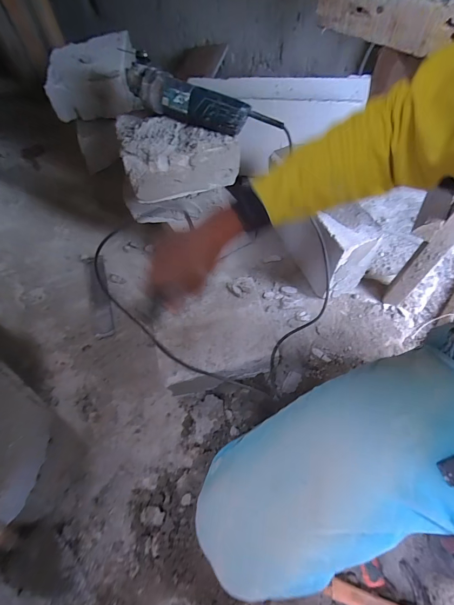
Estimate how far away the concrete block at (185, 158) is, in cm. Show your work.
Edge pixels: (120, 157), (239, 157)
Real span ≈ 27.2 cm
Span in the image = 239 - 120 = 119 px
Focal length ≈ 310 px
Depth = focal length × real span / span in the image = 310 × 27.2 / 119 = 70.9 cm
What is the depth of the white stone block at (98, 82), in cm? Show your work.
Edge pixels: (49, 100), (139, 100)
Real span ≈ 26.1 cm
Span in the image = 139 - 49 = 90 px
Depth = focal length × real span / span in the image = 310 × 26.1 / 90 = 89.9 cm
